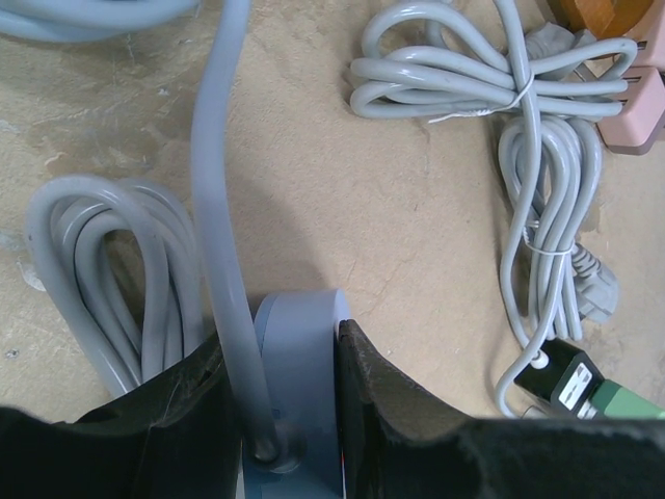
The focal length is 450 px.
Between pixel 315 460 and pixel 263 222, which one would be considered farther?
pixel 263 222

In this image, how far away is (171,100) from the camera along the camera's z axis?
0.518 ft

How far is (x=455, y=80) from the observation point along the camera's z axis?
18.1 cm

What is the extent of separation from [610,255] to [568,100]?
21.4 cm

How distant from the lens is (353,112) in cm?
20.2

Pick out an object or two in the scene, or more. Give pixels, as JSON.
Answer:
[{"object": "thick grey lead", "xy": [218, 187]}]

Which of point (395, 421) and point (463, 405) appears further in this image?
point (463, 405)

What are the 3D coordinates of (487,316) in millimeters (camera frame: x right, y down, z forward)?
(107, 46, 310)

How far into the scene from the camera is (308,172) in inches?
7.79

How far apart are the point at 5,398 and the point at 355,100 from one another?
0.569 ft

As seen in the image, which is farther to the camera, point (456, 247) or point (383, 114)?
point (456, 247)

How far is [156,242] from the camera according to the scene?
0.441ft

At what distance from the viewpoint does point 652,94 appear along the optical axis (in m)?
0.29

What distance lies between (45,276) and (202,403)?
0.08 m

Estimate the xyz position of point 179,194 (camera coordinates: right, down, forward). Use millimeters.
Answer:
(-59, -21, 169)

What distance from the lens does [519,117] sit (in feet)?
0.76

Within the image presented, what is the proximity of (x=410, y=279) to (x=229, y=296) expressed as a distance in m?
0.17

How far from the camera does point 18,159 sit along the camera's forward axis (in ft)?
0.45
